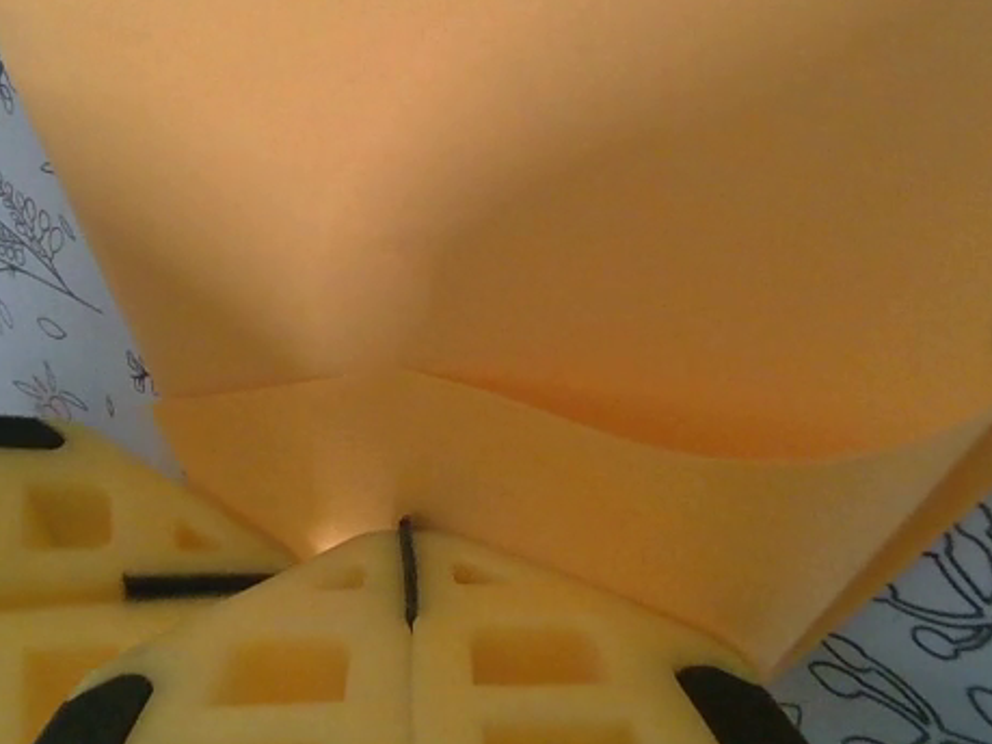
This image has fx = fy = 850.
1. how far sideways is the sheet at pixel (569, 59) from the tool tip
0.011 m to the right
